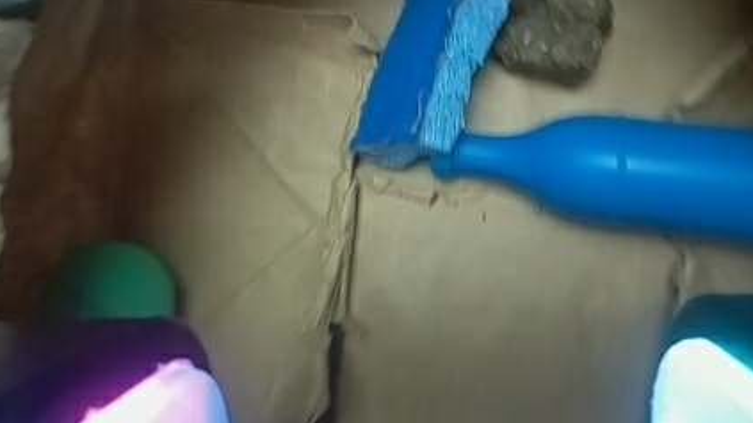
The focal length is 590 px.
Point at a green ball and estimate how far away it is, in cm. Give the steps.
Location: (107, 278)
Edges: (50, 280), (173, 280)
Apparent size = 173 - 50 = 123 px
Real size ≈ 3.6 cm
Distance = focal length * real size / apparent size = 590 * 3.6 / 123 = 17.3 cm
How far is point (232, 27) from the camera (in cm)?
20.6
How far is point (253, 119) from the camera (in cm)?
20.3
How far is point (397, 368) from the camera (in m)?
0.194
